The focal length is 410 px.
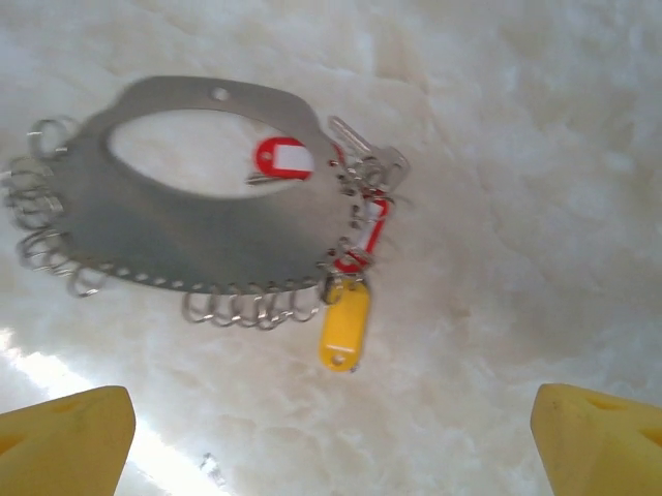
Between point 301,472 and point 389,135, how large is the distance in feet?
0.618

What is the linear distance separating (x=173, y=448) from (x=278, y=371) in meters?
0.067

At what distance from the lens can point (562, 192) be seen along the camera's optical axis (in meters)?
0.231

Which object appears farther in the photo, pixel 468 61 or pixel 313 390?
pixel 468 61

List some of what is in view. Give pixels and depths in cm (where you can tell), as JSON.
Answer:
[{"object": "silver key", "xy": [367, 155], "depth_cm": 22.9}, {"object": "small yellow key", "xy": [343, 322], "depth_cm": 21.6}, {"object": "keyring", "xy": [197, 222]}, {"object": "red tag", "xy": [284, 160], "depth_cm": 22.5}]

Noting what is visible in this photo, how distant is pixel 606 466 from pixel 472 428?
0.160m

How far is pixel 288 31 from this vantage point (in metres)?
0.234

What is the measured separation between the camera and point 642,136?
23.7cm

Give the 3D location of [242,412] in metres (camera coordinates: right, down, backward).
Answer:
(-0.046, 0.084, -0.212)

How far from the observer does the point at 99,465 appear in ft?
0.268

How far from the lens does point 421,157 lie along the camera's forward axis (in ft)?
0.754

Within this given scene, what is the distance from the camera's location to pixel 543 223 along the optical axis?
0.229 m

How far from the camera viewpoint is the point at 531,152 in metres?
0.233

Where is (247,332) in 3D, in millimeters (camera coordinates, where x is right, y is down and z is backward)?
(-44, 43, -217)

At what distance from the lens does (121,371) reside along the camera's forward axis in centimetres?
21.2

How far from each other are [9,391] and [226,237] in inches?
5.36

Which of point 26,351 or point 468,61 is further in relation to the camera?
point 468,61
